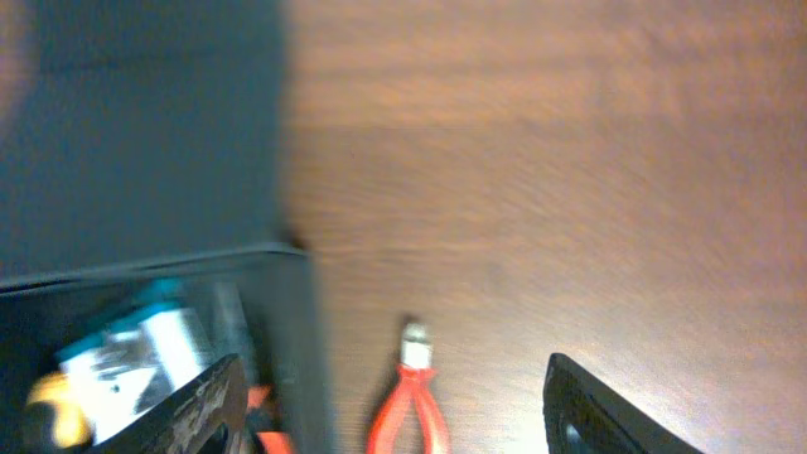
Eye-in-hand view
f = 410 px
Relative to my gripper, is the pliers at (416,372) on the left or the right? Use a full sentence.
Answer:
To grasp the pliers at (416,372), the jaws have to slide right.
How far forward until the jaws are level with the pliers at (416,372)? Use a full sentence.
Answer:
The pliers at (416,372) lies ahead of the gripper tips, along the gripper axis, by 0.147 meters.
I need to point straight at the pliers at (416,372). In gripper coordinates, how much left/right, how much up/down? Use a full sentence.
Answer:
The alignment correction needed for the pliers at (416,372) in the gripper's frame is 0.011 meters right and 0.142 meters down.
